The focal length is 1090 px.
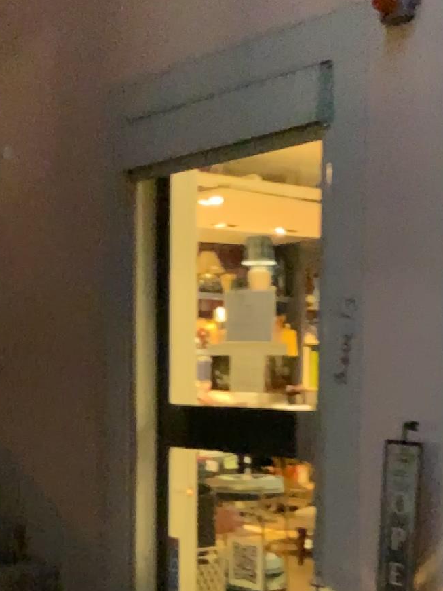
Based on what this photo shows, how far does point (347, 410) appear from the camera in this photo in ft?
12.6

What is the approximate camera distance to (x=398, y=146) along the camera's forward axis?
3730mm

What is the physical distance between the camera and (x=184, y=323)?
4.69m

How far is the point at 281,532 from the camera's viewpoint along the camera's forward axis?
14.1ft

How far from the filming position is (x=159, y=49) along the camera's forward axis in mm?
4771

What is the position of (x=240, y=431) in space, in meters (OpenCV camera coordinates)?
(0.08, 0.56, 4.48)

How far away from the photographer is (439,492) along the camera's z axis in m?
3.52

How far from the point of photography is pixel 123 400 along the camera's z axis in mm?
4802

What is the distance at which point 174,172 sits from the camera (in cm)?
459

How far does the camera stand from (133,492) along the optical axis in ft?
15.7
